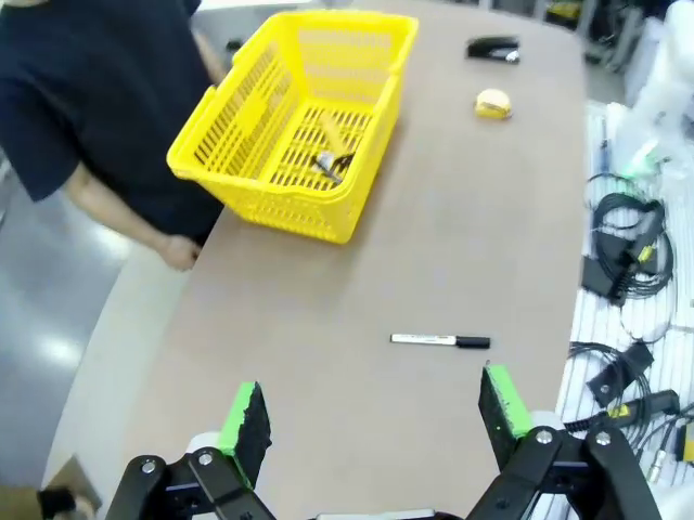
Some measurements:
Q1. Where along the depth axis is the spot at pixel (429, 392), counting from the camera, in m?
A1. 0.492

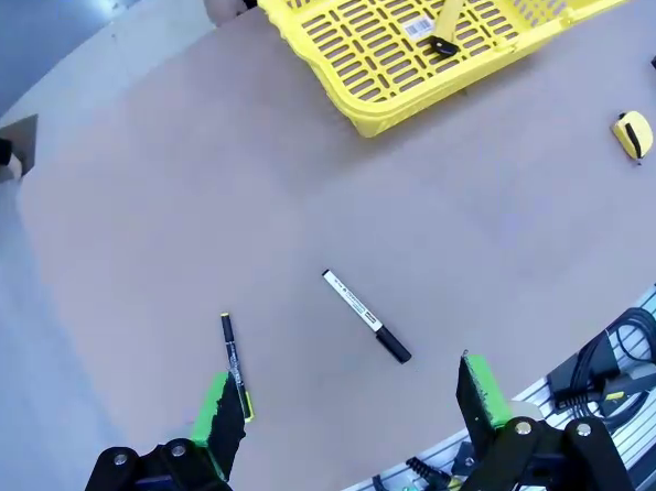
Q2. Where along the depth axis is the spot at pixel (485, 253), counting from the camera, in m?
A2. 0.434

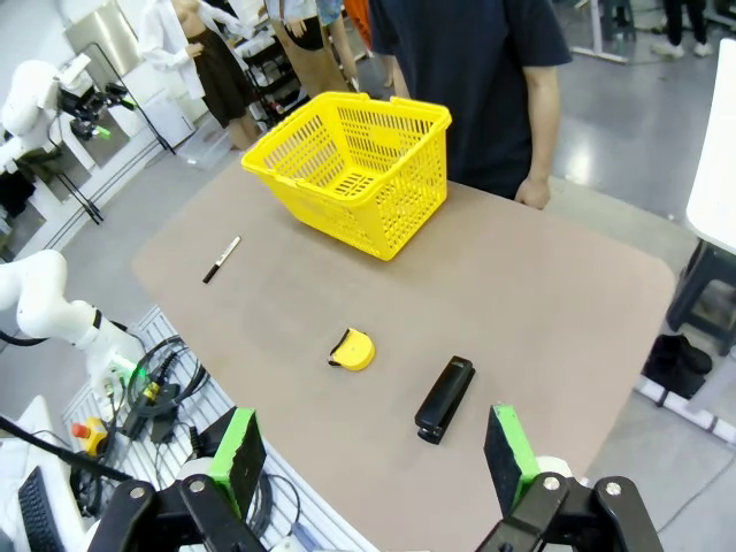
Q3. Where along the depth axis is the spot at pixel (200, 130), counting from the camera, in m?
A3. 3.947

